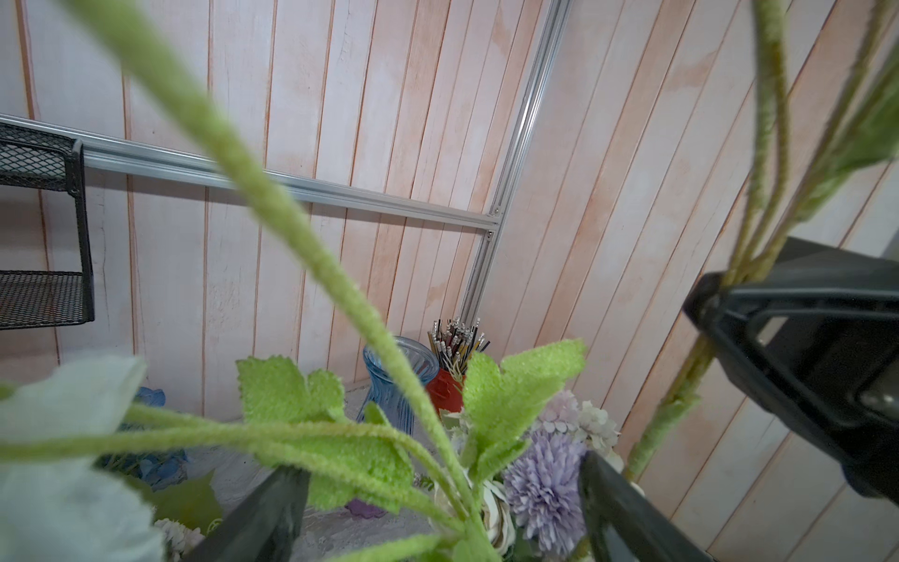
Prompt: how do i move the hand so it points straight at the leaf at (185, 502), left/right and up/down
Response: Left 287 millimetres; down 275 millimetres

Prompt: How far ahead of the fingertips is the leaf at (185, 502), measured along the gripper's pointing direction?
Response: 161 millimetres

